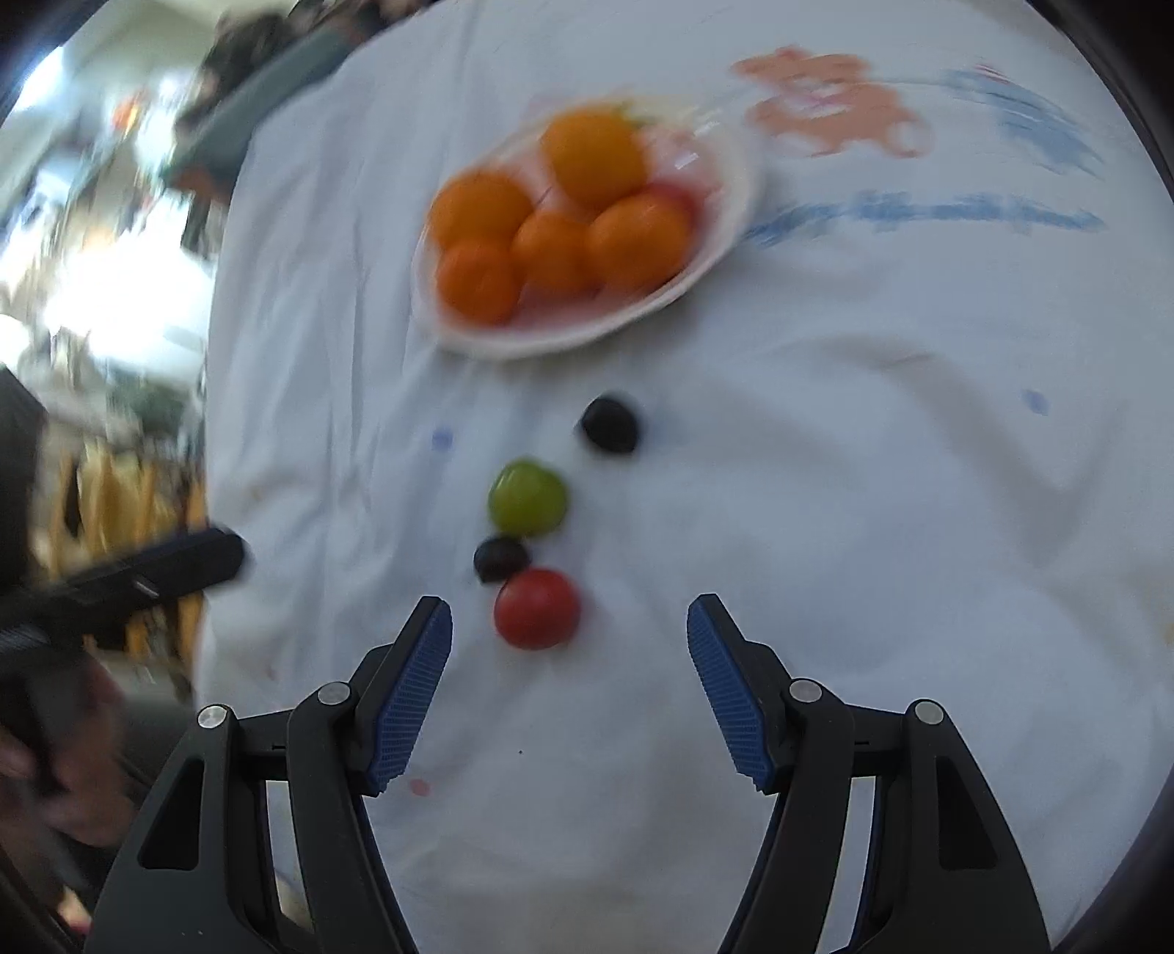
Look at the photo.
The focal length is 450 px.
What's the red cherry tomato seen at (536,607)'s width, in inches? approximately 1.3 in
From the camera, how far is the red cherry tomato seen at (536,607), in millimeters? approximately 161 mm
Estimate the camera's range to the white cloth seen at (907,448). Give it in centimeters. approximately 12.5 cm
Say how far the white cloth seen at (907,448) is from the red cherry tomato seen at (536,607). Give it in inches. approximately 5.8 in
